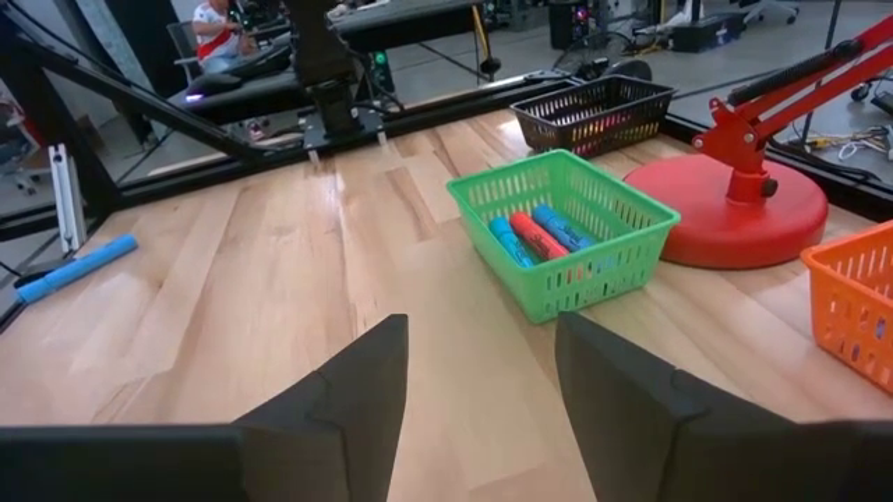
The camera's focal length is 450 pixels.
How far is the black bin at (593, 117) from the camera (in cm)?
49.4
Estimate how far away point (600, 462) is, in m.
0.083
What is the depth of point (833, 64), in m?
0.256
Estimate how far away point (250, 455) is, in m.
0.034
